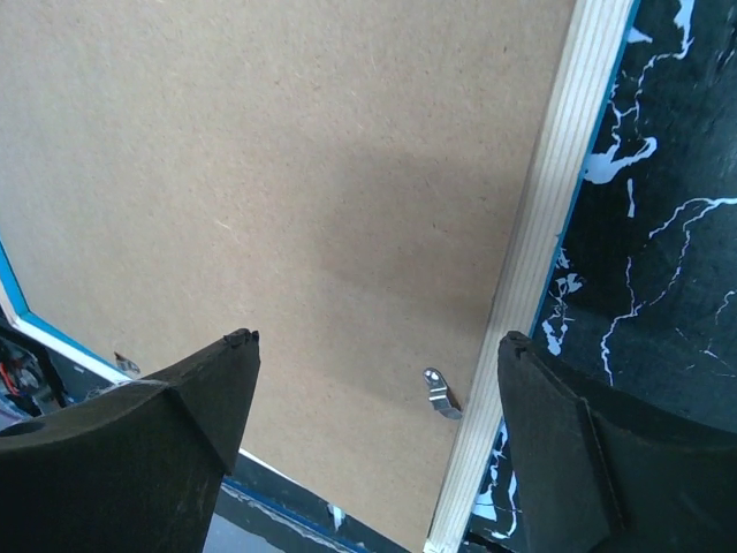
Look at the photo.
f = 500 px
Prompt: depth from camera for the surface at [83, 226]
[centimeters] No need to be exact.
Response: 26 cm

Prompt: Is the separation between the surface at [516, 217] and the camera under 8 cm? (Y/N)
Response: N

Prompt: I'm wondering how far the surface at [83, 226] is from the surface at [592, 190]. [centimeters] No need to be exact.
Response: 24 cm

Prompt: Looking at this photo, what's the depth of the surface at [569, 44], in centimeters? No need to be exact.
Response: 11 cm

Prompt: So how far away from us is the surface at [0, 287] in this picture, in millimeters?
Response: 340 mm

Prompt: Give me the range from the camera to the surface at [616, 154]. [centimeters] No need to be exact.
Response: 13 cm

